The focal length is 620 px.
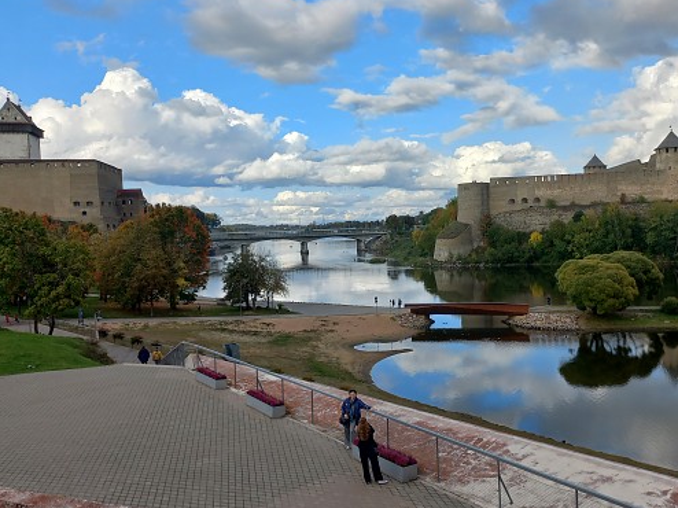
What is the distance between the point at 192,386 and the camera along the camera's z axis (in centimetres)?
1480

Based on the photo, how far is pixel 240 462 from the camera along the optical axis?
375 inches

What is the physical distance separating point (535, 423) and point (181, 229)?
109 ft

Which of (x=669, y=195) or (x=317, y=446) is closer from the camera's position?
(x=317, y=446)

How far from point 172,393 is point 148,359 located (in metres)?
6.72

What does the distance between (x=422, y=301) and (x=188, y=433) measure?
39550mm

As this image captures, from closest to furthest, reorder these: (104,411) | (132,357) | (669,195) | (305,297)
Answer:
1. (104,411)
2. (132,357)
3. (305,297)
4. (669,195)

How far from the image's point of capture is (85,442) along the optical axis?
10.4 m

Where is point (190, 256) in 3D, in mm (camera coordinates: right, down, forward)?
(-10556, 153, 44501)

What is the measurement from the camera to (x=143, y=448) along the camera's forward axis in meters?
10.1

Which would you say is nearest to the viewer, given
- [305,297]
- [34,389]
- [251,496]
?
[251,496]

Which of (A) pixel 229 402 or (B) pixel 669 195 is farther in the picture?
(B) pixel 669 195

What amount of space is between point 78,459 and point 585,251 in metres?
65.0

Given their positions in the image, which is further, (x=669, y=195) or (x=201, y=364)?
(x=669, y=195)

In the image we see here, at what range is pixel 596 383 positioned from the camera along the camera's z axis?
72.3 feet

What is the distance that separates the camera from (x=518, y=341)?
1238 inches

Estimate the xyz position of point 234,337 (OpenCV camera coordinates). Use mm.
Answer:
(-5039, 4008, 30086)

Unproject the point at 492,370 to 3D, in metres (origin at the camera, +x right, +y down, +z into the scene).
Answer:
(6.20, 4.70, 24.74)

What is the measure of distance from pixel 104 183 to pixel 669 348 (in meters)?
68.9

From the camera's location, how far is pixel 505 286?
189 feet

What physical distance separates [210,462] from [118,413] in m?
3.73

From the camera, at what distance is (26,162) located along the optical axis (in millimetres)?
75630

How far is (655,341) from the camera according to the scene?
29.5m
